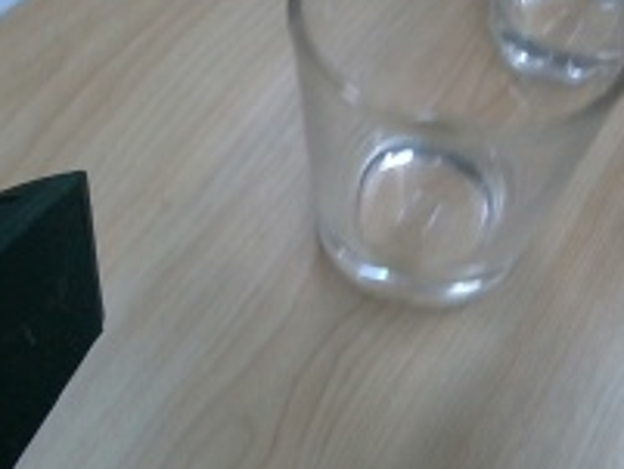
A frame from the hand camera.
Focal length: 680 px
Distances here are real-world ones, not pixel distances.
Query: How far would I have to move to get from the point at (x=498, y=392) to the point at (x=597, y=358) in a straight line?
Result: Around 3.0 cm.
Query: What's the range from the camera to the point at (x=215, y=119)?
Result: I'd estimate 23.0 cm.
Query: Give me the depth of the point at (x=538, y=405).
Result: Estimated at 18.0 cm.
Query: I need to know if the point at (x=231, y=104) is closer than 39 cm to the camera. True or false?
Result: true
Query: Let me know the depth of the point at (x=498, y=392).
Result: Roughly 18.2 cm from the viewpoint.
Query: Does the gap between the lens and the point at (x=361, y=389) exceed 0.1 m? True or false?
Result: true
